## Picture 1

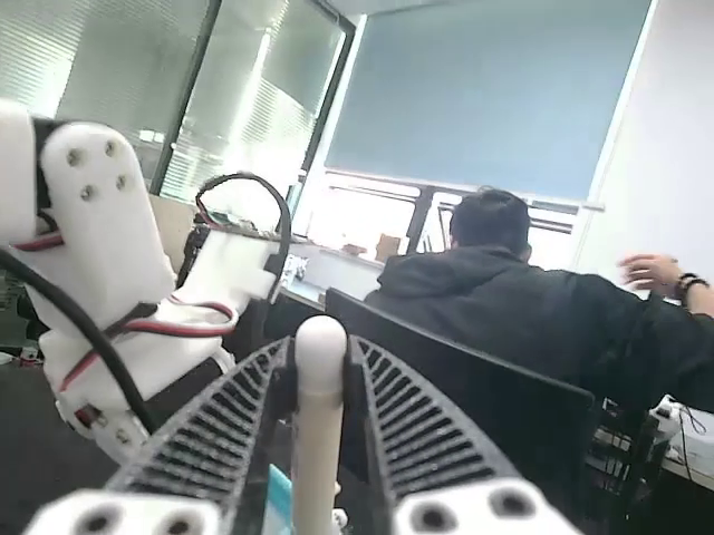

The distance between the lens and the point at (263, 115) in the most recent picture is 3.00 m.
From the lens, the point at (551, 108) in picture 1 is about 2.15 m away.
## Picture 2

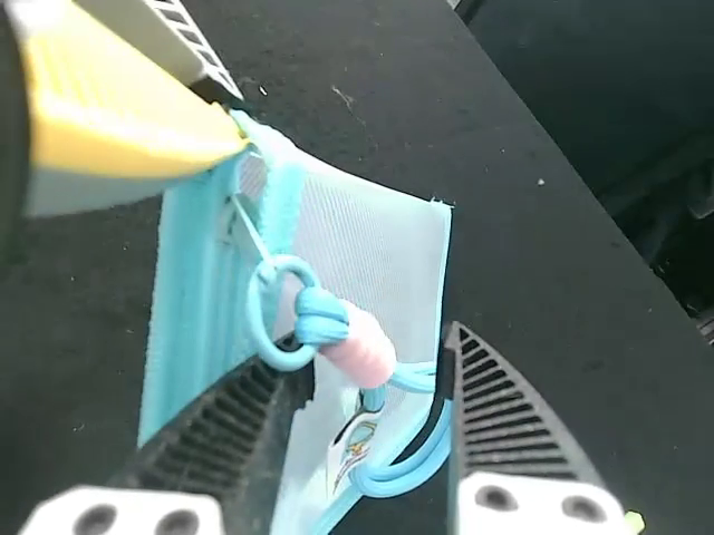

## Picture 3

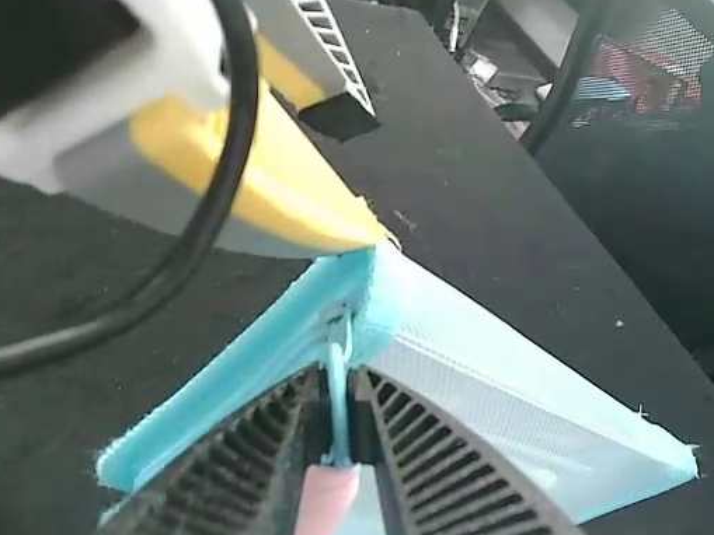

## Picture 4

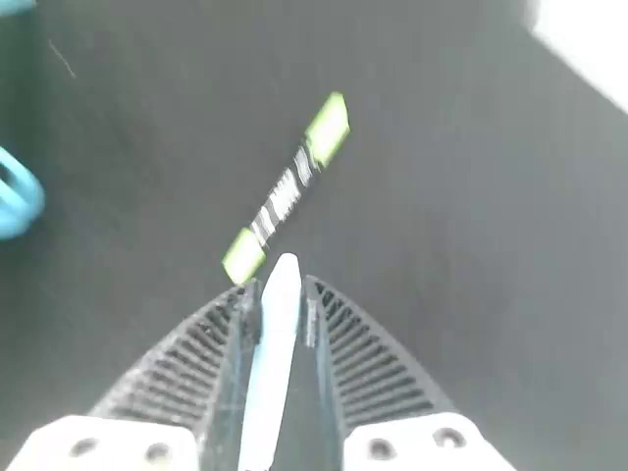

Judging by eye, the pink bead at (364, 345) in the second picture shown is 0.14 m from the camera.
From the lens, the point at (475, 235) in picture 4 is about 0.33 m away.
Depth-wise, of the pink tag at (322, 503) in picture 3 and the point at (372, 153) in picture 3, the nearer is the pink tag at (322, 503) in picture 3.
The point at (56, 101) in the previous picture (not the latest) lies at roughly 0.08 m from the camera.
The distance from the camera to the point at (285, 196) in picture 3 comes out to 0.11 m.
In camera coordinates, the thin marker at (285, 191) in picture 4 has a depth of 0.29 m.
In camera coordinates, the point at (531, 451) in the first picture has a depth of 0.64 m.
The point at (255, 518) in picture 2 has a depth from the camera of 0.09 m.
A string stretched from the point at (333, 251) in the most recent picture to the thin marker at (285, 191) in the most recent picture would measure 0.05 m.
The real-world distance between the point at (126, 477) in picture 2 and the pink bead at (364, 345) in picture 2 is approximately 0.07 m.
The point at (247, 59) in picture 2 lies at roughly 0.37 m from the camera.
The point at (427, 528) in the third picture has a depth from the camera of 0.08 m.
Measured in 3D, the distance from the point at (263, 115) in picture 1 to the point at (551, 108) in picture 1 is 1.62 m.
